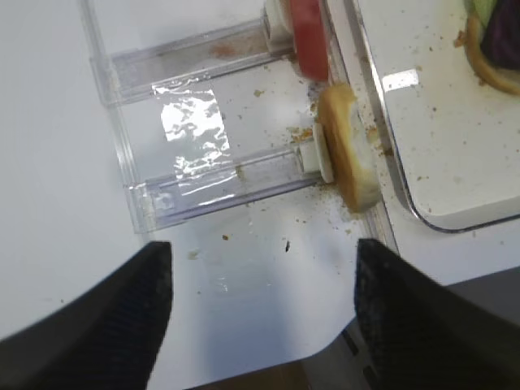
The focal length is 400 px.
Query: hmm, the purple cabbage... left of my hand or right? Tell me briefly.
Result: Right, that's it.
Query: Horizontal alignment with the red round slice requires moving which way, left or right? Tell me briefly.
Result: Right, that's it.
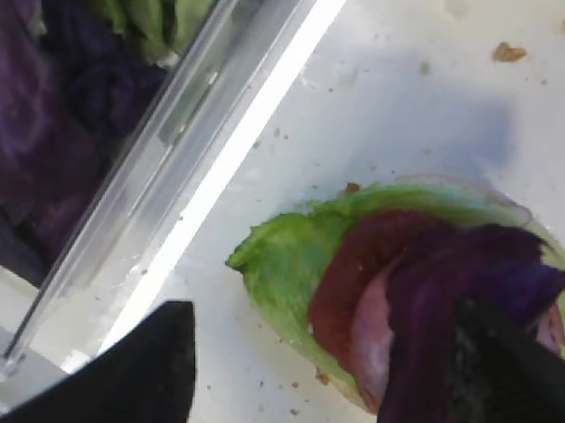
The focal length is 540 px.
Query: hmm, the red round slice at [379, 236]... left of my hand or right? Tell me briefly.
Result: Right, that's it.
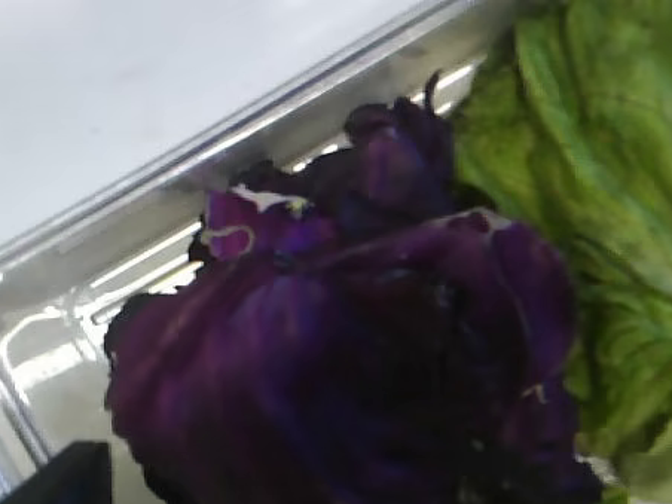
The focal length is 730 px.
Query: hmm, the cabbage at [602, 125]... left of my hand or right? Tell me briefly.
Result: Right, that's it.
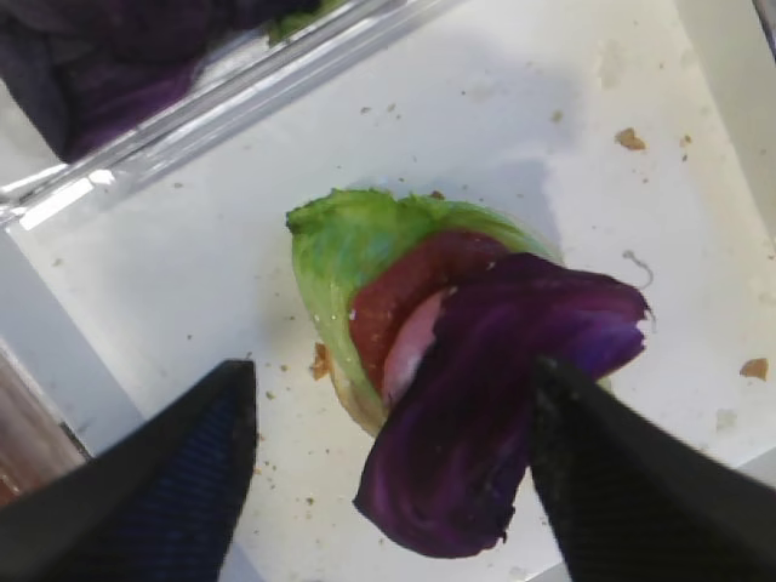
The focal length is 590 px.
Query: hmm, the red round slice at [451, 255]... left of my hand or right? Tell me briefly.
Result: Right, that's it.
